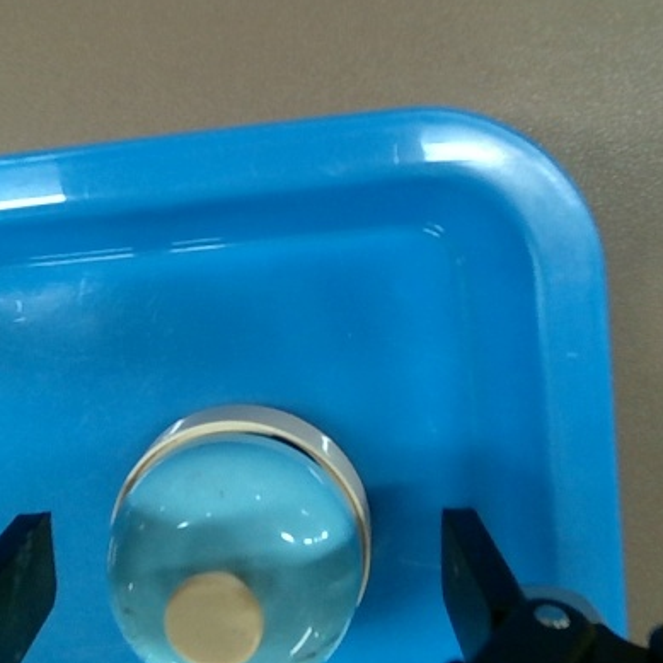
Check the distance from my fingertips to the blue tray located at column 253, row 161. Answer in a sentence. The Euclidean distance from the gripper fingertips to the blue tray located at column 253, row 161 is 90 mm.
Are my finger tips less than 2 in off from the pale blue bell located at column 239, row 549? yes
